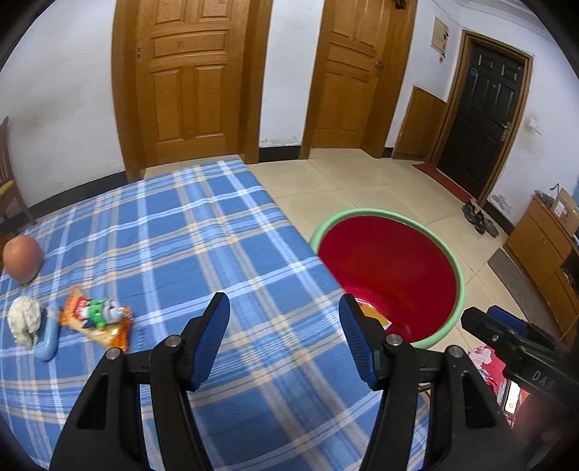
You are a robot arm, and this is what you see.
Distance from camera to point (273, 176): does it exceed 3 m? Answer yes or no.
No.
